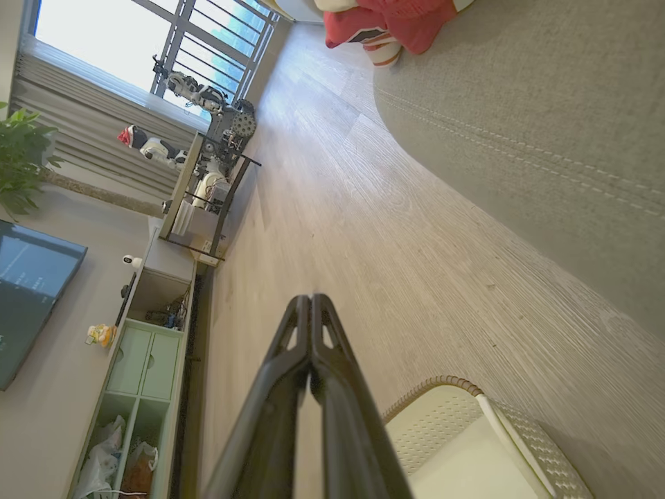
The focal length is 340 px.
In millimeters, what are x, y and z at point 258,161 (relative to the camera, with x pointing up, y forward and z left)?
(640, 2453, 537)

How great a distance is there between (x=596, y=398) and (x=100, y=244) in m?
3.087

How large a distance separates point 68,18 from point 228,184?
2181 mm

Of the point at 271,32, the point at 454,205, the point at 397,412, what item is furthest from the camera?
the point at 271,32

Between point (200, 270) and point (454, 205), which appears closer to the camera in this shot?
point (454, 205)

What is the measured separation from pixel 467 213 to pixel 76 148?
3.921 meters

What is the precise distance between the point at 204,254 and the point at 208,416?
3.769ft

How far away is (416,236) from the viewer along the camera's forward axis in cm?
77.0

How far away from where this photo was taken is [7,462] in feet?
4.453

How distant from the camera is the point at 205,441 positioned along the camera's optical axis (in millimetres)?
1505

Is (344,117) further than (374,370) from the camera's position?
Yes

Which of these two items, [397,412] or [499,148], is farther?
[397,412]

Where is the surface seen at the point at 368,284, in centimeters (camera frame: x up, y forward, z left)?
(-8.8, 86.2, -8.9)

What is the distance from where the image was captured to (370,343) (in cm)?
78.8

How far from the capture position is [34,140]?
2.794 meters

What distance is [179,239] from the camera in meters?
2.220

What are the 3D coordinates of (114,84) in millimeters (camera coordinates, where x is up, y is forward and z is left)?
(1604, 3134, 2109)

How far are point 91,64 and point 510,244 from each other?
4.064 metres

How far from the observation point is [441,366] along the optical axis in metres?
0.609

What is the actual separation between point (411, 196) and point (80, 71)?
3.691 meters

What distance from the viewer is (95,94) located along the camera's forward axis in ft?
9.988

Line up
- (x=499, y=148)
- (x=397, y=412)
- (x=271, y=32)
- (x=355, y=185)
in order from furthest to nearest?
1. (x=271, y=32)
2. (x=355, y=185)
3. (x=397, y=412)
4. (x=499, y=148)

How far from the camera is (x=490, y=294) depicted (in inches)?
22.76
